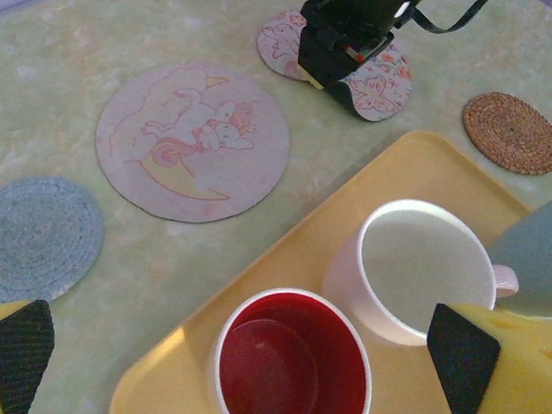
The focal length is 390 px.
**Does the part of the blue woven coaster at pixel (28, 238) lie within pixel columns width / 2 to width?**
no

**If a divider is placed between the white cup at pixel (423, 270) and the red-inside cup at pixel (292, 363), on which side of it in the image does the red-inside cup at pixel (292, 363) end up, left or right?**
left

